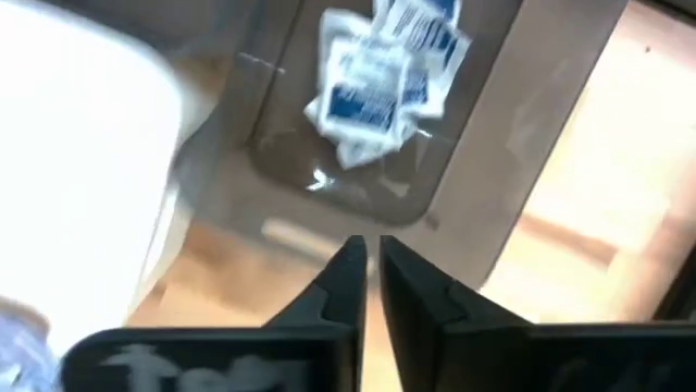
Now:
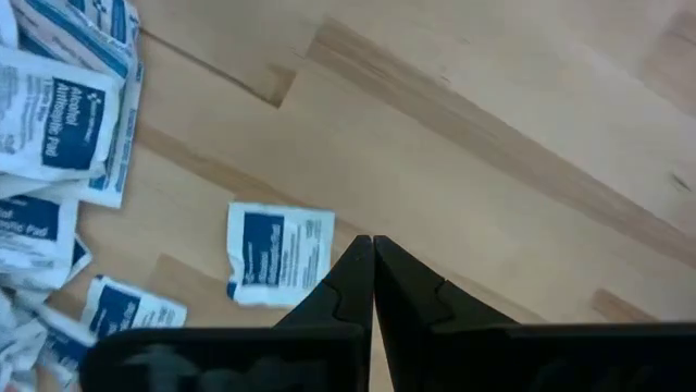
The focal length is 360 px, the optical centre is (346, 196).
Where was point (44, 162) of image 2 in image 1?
out of view
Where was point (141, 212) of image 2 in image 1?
out of view
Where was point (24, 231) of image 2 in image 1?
out of view
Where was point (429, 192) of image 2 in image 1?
out of view
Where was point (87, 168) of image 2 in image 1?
out of view
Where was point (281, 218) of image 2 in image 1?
out of view
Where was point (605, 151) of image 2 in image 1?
out of view
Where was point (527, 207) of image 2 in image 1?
out of view
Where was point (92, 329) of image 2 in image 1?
out of view
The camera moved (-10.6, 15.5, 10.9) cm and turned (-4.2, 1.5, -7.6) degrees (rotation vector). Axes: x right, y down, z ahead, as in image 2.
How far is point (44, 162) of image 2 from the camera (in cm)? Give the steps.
Match in image 1: out of view, so can't triangulate
Depth by eye ≈ 14.5 cm
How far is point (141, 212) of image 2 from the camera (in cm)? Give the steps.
Match in image 1: out of view, so can't triangulate
Depth by eye ≈ 16.5 cm
